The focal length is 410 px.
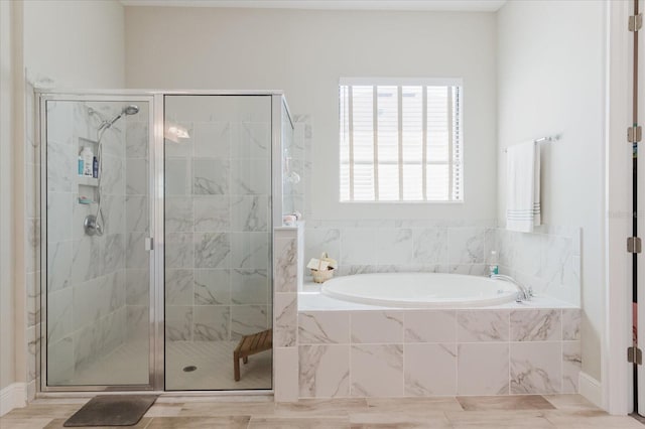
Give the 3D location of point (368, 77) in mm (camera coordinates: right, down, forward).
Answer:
(397, -1191, 3514)

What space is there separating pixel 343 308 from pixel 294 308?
292 mm

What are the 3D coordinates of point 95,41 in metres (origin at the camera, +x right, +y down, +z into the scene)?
(-1.72, -1.31, 3.06)

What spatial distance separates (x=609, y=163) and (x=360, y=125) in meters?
1.91

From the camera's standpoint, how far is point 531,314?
2.41m

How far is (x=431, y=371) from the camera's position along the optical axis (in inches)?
93.5

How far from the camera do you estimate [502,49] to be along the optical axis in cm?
346

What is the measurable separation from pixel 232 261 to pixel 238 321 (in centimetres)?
38

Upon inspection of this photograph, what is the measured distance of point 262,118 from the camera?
244 centimetres

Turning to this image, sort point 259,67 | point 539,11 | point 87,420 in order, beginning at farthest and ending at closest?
point 259,67 → point 539,11 → point 87,420

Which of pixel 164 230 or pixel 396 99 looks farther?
pixel 396 99

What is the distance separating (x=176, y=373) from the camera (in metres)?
2.45

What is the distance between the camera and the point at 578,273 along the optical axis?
95.8 inches

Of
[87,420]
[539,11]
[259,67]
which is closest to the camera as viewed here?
[87,420]

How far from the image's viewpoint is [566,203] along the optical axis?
2.56 metres

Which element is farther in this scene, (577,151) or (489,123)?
(489,123)

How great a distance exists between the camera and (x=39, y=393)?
2391 mm

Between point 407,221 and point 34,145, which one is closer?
point 34,145

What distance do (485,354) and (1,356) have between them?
107 inches

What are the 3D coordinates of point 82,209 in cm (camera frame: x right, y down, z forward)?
(-147, -3, 248)

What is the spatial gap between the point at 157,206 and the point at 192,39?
1810 mm

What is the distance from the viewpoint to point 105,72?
3211 millimetres

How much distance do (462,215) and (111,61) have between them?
3.20 m
